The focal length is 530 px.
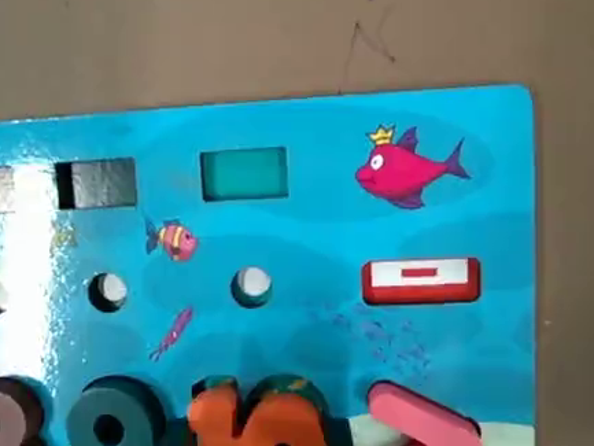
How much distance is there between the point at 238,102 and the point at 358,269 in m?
0.059

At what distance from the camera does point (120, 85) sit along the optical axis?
0.158m

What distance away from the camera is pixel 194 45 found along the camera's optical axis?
0.156 meters

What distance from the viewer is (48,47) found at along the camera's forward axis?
15.9 cm

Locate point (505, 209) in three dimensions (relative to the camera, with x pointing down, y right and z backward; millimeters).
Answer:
(-4, 57, -147)

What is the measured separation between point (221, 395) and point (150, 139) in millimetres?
75

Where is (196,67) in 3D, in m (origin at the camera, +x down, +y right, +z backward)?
(-0.045, -0.029, -0.156)

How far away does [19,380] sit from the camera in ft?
0.529

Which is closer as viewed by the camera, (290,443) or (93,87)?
(290,443)

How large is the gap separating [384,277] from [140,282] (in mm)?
71

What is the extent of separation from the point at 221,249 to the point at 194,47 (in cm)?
5.9

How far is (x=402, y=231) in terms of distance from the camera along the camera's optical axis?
0.149 m

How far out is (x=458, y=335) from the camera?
0.490 ft

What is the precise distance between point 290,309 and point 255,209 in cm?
3.0

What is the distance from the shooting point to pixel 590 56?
0.147 meters

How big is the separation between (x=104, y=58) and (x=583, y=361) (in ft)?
0.542

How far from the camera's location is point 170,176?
15.4cm

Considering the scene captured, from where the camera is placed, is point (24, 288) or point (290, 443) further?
point (24, 288)

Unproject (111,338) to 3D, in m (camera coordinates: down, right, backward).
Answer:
(0.035, -0.056, -0.158)

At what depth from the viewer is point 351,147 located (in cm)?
14.9
